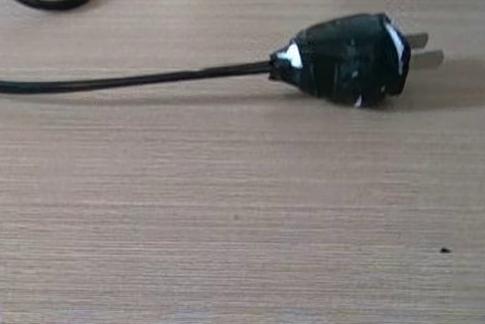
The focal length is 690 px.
<question>Would you mind estimating how wide the black plug seen at [346, 57] is?</question>
<answer>My estimate is 1.2 in.</answer>
<question>How big is the black plug seen at [346, 57] along its longest side?</question>
<answer>I'd guess 2.3 in.</answer>
<question>what is distance of the black plug seen at [346, 57] to the camera</question>
<answer>The depth is 8.8 in.</answer>
